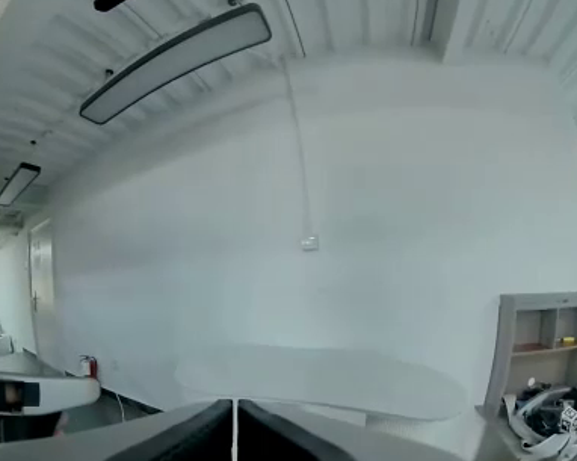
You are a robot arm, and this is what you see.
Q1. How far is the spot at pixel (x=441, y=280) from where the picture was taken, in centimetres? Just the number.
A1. 99.6

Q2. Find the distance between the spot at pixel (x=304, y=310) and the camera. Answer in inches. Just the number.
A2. 43.9

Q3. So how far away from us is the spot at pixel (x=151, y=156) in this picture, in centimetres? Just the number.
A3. 153.5

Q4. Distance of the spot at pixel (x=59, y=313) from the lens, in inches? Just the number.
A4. 64.3

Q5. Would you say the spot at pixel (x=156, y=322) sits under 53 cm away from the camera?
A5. no

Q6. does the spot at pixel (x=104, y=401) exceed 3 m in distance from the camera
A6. no

